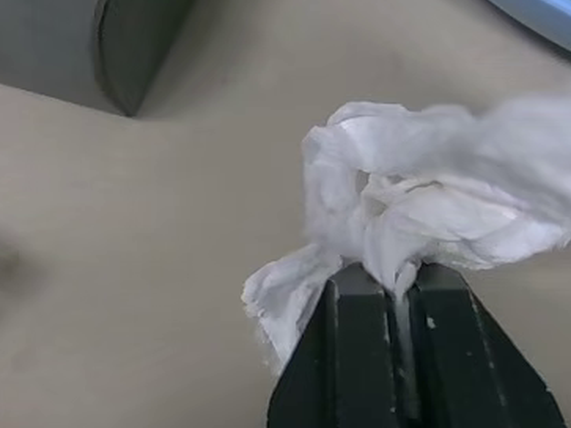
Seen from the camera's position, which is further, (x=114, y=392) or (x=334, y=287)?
(x=114, y=392)

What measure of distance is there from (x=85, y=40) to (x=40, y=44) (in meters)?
0.010

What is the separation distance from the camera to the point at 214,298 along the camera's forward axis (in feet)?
0.362

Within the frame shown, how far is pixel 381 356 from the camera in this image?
0.069m

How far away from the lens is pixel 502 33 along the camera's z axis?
0.123m

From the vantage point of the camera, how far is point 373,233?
0.290 feet

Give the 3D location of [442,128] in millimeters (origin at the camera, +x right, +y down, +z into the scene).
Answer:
(23, -12, 88)

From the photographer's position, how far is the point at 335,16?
130 millimetres

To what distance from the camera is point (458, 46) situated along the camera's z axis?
12.4 centimetres

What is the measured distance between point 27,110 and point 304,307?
0.242 ft

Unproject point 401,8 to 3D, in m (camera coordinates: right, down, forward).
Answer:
(0.025, -0.043, 0.130)

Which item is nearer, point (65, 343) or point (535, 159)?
point (535, 159)

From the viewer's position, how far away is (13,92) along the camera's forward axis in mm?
129

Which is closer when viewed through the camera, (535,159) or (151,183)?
(535,159)

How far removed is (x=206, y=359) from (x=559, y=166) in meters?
0.064

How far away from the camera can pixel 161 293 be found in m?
0.112
